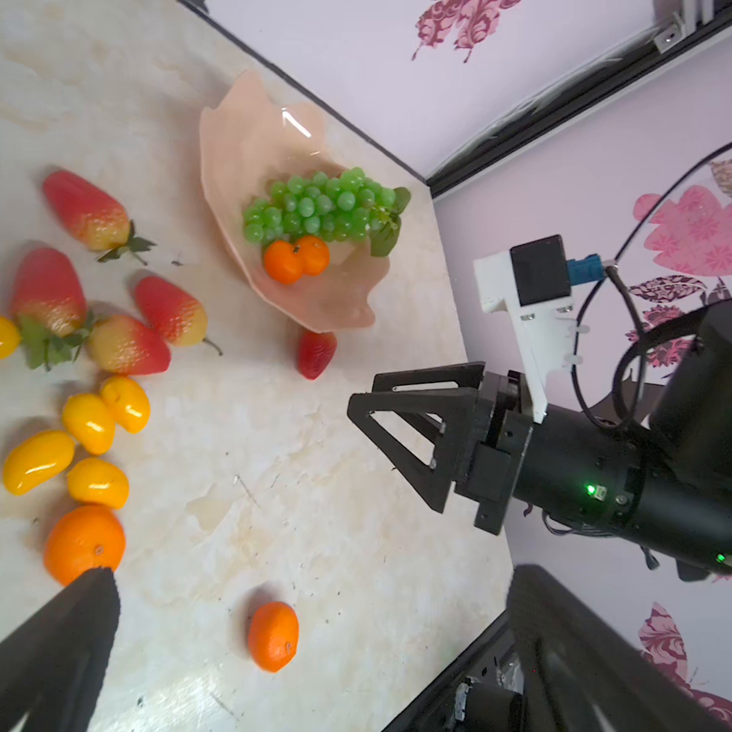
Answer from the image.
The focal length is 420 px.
how much do i slide the jaws over and up or down so they're lined up on the fruit bowl at (263, 143)
[centimeters] -> 4.5 to the left, 7.8 up
My fingers vs the small strawberry at (126, 348): how far apart, left to right (centimeters)? -> 12.0 to the left
In gripper-forward terms, how far away is the small strawberry at (126, 348) from the tips (centimeters)? Number only. -> 18.9
